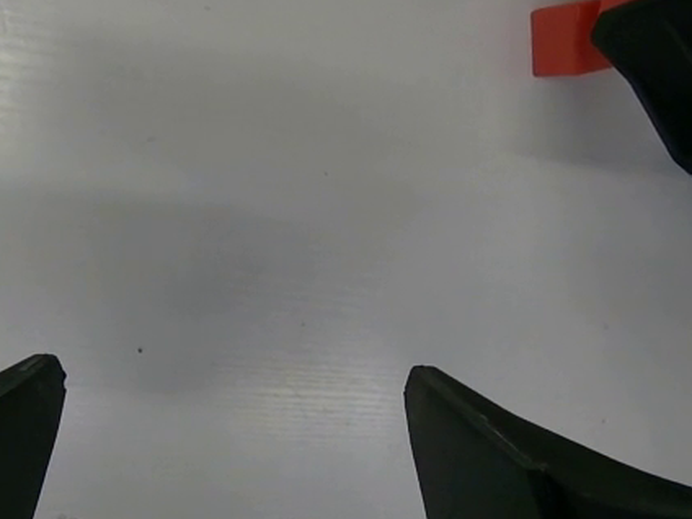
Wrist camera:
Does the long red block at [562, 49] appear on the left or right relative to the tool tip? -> Right
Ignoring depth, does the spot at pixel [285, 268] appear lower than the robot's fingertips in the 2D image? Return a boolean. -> False
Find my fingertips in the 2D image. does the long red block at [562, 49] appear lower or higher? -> Higher
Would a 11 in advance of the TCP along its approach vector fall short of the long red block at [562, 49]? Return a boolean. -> False
